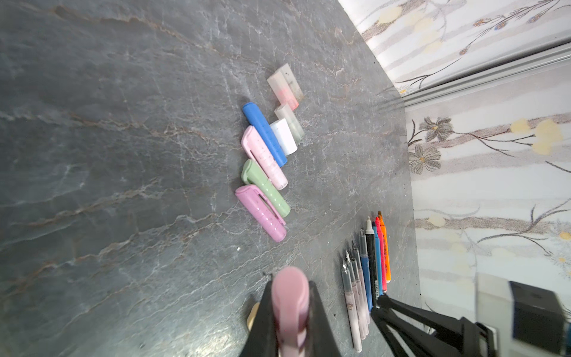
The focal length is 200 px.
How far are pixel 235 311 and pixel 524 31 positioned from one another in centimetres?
81.9

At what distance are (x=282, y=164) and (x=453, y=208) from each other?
718mm

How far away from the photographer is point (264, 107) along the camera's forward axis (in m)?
0.18

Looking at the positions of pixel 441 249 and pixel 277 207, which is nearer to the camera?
pixel 277 207

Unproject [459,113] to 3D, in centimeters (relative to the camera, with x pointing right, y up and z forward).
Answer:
(55.4, 19.2, 65.0)

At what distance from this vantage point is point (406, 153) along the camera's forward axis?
625 mm

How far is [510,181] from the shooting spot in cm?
56.7

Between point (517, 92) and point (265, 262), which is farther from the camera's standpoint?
point (517, 92)

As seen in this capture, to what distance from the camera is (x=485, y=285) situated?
6.38 inches

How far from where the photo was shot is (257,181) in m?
0.16

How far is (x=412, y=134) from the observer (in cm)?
73.8

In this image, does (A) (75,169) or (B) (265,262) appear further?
(B) (265,262)

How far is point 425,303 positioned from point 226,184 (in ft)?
2.75

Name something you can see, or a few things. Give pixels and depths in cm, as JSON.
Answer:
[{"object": "removed pen caps", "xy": [262, 213], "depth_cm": 15.7}, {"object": "pink cap", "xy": [290, 308], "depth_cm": 6.9}]

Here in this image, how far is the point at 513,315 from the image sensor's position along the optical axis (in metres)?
0.14

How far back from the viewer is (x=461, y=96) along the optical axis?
0.65 meters

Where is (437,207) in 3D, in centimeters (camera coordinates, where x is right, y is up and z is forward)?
(49.9, -9.8, 67.5)

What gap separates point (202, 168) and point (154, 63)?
0.06 meters
